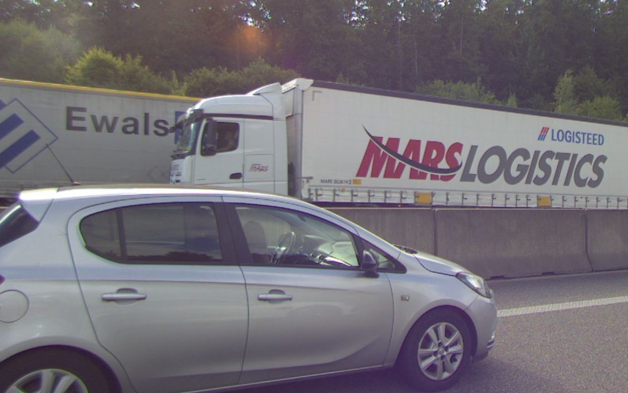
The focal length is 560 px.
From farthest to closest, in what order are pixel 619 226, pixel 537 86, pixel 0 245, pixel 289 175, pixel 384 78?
1. pixel 537 86
2. pixel 384 78
3. pixel 289 175
4. pixel 619 226
5. pixel 0 245

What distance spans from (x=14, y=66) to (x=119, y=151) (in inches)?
1536

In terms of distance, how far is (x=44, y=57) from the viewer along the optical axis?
2054 inches

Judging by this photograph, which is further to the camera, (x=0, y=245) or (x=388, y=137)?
(x=388, y=137)

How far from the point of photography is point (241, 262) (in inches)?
145

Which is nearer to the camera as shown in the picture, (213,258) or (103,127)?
(213,258)

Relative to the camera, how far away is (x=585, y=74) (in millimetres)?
66908

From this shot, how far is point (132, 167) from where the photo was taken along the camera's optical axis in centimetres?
1783

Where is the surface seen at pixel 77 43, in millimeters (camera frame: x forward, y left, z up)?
(65019, 25040, 15831)

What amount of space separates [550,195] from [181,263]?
17.2 m

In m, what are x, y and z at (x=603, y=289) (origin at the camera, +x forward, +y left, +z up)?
(7.92, -4.35, -1.35)

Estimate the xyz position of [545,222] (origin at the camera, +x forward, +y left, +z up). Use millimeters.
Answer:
(9930, -4311, -480)

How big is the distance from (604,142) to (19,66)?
48035mm

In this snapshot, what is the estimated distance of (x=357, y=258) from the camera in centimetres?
390

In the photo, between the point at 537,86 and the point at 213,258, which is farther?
the point at 537,86

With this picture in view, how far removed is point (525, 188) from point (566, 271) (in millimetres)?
8770

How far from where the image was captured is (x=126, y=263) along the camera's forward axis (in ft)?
11.1

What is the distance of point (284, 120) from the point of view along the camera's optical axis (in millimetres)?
14860

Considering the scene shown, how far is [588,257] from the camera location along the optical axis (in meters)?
10.1

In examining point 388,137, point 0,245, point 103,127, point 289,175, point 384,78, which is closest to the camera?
point 0,245

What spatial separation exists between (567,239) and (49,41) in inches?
2218

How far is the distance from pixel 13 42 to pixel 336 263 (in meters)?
57.4

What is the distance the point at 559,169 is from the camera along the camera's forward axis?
1850cm
